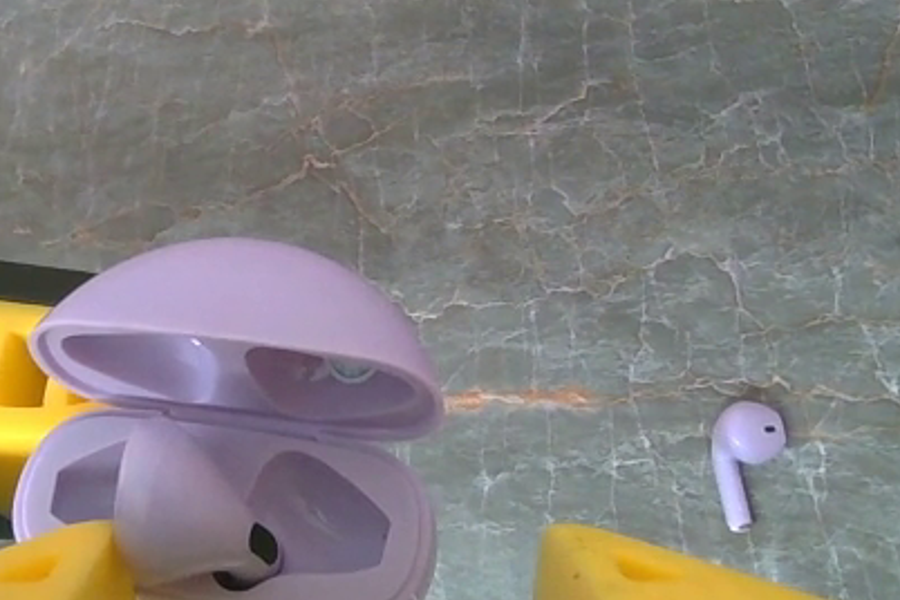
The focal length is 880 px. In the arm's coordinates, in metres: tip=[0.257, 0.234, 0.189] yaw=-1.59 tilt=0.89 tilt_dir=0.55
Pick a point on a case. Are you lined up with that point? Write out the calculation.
Case: at (283, 533)
Spot straight below the gripper: (359, 560)
Gap right in the picture: about -0.009 m
Gap up in the picture: about 0.002 m
Picture right, in the arm's axes = (cos(yaw), sin(yaw)) = (cos(-1.59), sin(-1.59)) = (-0.019, -1.000)
Picture up, in the arm's axes = (-sin(yaw), cos(yaw)) = (1.000, -0.019)
Move = gap right * picture right + gap up * picture up = -0.009 * (-0.019, -1.000) + 0.002 * (1.000, -0.019) = (0.002, 0.009) m
Target = tip + move = (0.257, 0.234) + (0.002, 0.009) = (0.259, 0.243) m
Length of the move = sqrt(0.002^2 + 0.009^2) = 0.009 m
Lined up (within 0.02 m)? 0.009 < 0.02, so yes
